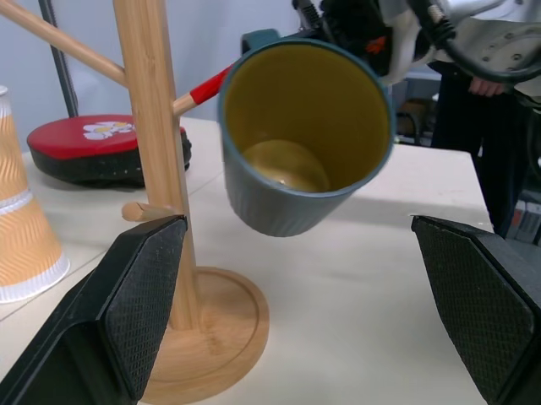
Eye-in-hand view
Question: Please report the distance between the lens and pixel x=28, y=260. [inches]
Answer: 11.3

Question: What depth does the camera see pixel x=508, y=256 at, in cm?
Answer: 7.0

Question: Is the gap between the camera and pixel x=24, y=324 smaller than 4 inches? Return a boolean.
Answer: false

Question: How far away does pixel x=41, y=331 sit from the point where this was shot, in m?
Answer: 0.056

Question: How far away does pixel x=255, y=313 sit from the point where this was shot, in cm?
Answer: 26.6

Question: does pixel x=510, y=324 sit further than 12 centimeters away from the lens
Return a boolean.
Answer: false

